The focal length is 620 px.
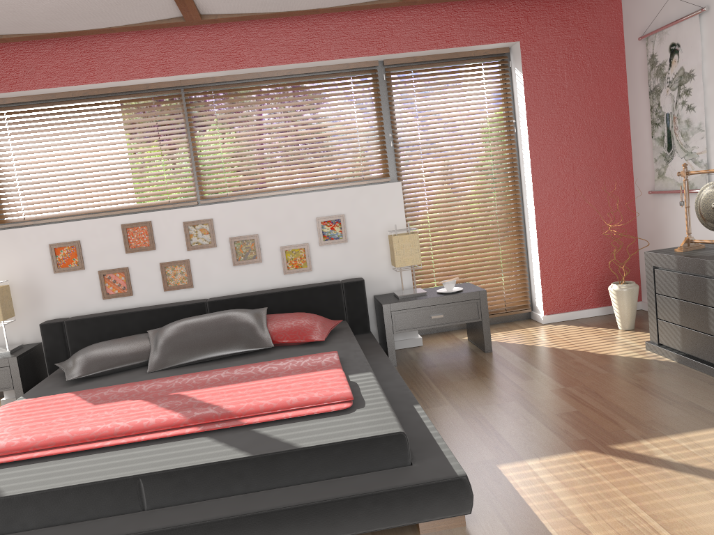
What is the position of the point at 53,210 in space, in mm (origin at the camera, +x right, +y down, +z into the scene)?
(-2161, -404, 4399)

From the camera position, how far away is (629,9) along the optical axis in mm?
4458

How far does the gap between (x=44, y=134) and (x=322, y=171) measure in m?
1.97

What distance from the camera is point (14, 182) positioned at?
4.40 meters

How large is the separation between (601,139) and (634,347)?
5.42 ft

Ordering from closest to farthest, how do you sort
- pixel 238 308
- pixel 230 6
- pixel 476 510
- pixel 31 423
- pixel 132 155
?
pixel 476 510
pixel 31 423
pixel 230 6
pixel 238 308
pixel 132 155

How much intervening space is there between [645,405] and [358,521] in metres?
1.65

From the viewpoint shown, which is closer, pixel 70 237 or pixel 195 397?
pixel 195 397

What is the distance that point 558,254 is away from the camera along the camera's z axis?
4.68 metres

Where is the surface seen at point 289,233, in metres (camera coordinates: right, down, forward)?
(-0.48, -0.24, 4.33)

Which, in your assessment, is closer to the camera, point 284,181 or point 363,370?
point 363,370

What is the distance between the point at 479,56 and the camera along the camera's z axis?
4666mm

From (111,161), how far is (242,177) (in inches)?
36.9

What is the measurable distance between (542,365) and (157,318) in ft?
8.15

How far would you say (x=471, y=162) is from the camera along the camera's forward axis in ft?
15.7

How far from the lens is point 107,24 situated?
148 inches

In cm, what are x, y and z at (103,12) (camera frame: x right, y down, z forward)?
(-143, -144, 349)

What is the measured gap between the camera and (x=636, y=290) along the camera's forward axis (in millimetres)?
4190

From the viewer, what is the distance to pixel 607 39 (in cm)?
456

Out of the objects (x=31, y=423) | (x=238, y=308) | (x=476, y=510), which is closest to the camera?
(x=476, y=510)

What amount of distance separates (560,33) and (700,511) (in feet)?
11.7

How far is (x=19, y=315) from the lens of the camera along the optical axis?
4181 millimetres
